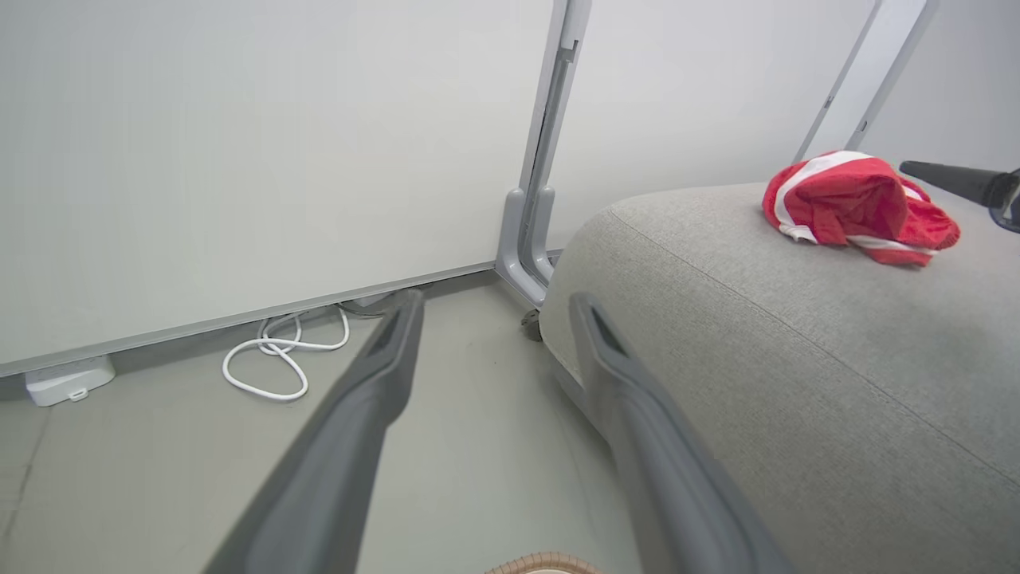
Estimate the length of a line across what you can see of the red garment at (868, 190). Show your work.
True size ≈ 8.9 cm
Endpoints: (854, 244), (877, 158)
Size in the image = √((877 − 854)² + (244 − 158)²) = 89 px
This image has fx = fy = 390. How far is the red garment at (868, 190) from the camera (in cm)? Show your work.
Distance from the camera = focal length × true size ÷ size in the image = 390 × 8.9 ÷ 89 = 39.0 cm
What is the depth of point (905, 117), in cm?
100.8
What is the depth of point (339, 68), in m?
0.488
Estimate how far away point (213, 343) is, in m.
0.633
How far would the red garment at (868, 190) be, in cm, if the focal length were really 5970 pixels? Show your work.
Distance from the camera = focal length × true size ÷ size in the image = 5970 × 8.9 ÷ 89 = 597.0 cm
